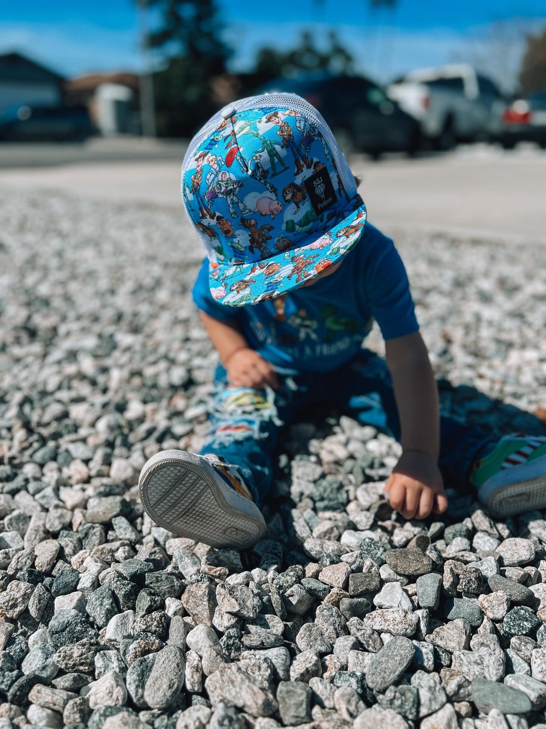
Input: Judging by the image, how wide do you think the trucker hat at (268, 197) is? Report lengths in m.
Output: 0.177
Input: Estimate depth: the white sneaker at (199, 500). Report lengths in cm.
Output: 95.4
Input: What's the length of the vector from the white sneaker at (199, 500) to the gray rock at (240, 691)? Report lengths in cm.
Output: 18.8
